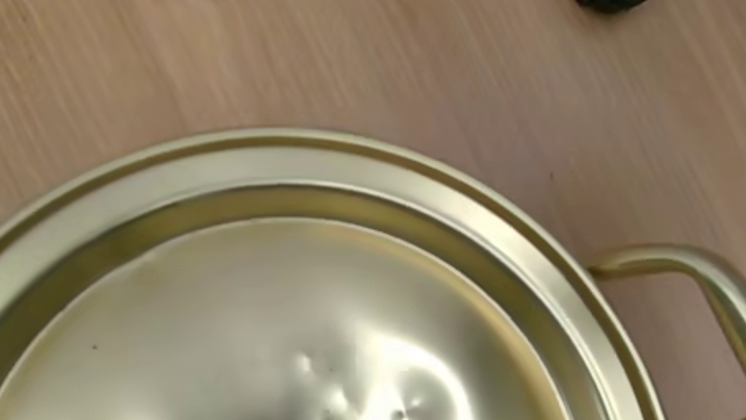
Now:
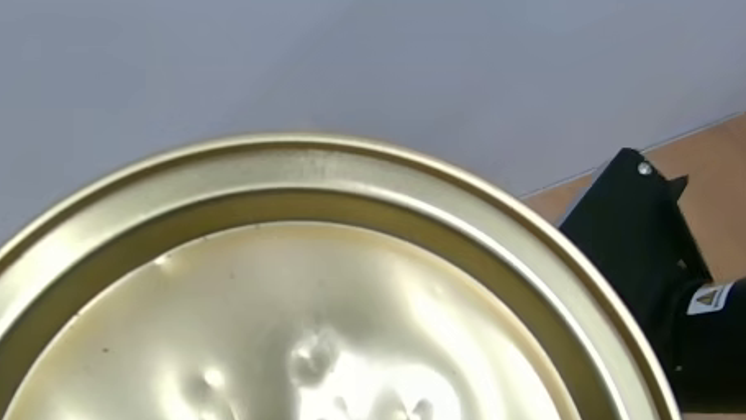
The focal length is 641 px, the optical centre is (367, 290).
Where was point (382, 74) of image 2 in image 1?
out of view
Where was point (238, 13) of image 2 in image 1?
out of view
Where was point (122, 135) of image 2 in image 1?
out of view
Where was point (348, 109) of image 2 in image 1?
out of view
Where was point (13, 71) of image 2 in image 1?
out of view
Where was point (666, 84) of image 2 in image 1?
out of view
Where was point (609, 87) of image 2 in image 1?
out of view
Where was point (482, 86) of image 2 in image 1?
out of view
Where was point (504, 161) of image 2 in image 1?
out of view
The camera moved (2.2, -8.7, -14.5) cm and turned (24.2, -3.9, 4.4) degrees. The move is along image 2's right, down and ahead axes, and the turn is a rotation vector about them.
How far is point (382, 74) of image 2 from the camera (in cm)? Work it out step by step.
Same point in image 1: out of view, so can't triangulate
Estimated depth ≈ 30.9 cm
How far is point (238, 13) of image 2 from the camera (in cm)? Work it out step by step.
Same point in image 1: out of view, so can't triangulate
Estimated depth ≈ 24.2 cm
